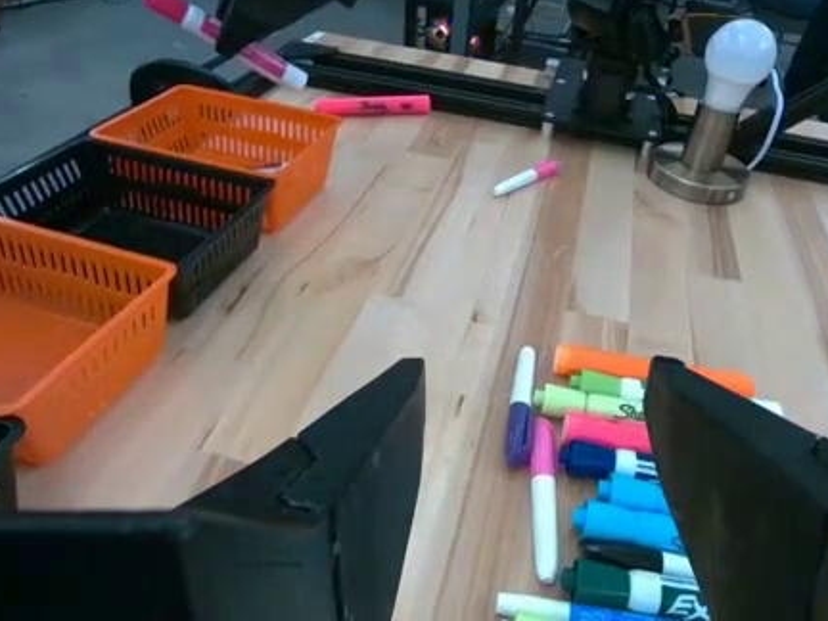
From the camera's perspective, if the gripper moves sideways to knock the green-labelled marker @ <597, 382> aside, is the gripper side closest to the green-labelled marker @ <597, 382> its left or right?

Right.

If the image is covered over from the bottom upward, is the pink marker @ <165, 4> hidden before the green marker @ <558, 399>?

No.

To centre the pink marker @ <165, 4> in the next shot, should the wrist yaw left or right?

Left.

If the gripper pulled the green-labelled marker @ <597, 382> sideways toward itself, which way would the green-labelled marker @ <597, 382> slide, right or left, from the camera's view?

Left.

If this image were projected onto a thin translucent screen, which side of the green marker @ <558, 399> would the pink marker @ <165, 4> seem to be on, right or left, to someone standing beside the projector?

Left.

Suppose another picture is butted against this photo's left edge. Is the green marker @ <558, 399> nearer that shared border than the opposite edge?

No.

